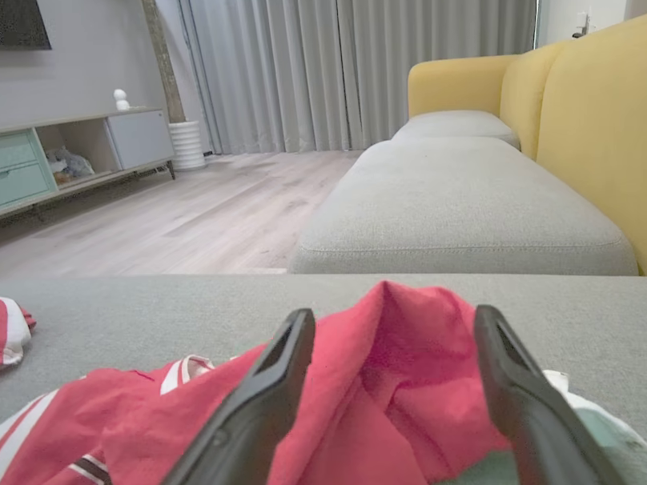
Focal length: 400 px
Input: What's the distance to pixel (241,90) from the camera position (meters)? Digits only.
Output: 3.89
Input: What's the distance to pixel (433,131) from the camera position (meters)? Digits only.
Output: 1.81
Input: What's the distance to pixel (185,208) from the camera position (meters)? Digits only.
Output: 2.32
